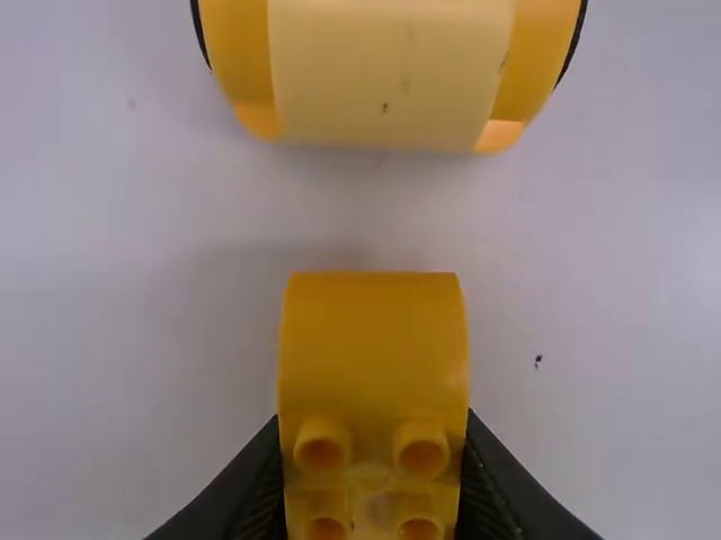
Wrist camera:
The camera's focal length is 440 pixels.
### What is the depth value of the surface at (x=62, y=411) in centimeters?
10.8 cm

### how far apart the small yellow block seen at (x=372, y=349) and the surface at (x=401, y=155)
Use centimeters.
4.5 cm

### In terms of depth, which comes first from the camera: the surface at (x=224, y=81) or the surface at (x=115, y=198)?
the surface at (x=224, y=81)

